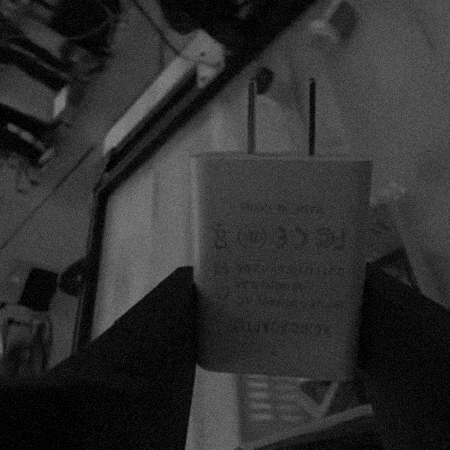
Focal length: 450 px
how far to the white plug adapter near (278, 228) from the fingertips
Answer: 2.4 cm
